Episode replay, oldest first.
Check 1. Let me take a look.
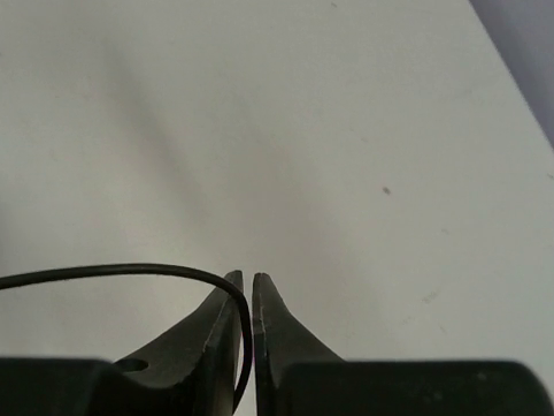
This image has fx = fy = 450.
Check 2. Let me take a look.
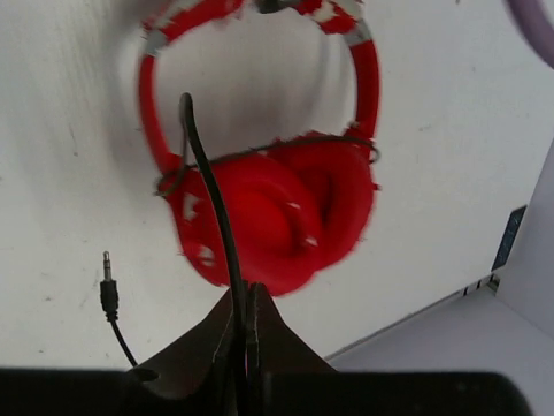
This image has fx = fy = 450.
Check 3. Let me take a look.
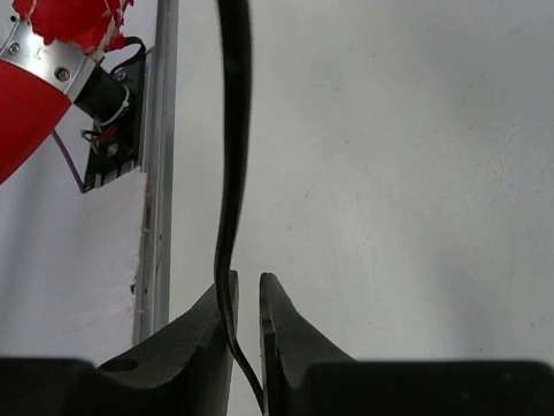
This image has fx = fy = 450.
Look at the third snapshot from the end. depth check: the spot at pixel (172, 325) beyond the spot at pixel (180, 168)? no
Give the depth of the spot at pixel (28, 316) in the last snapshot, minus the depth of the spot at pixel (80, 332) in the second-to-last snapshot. 7 inches
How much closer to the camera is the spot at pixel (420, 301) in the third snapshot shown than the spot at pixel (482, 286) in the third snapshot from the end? 6 inches
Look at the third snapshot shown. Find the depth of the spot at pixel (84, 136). 25 inches
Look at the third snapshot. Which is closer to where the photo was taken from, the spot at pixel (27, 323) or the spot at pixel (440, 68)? the spot at pixel (440, 68)
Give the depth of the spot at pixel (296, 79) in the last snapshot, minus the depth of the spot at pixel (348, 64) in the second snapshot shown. 4 inches
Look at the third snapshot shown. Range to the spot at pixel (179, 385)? 2 inches
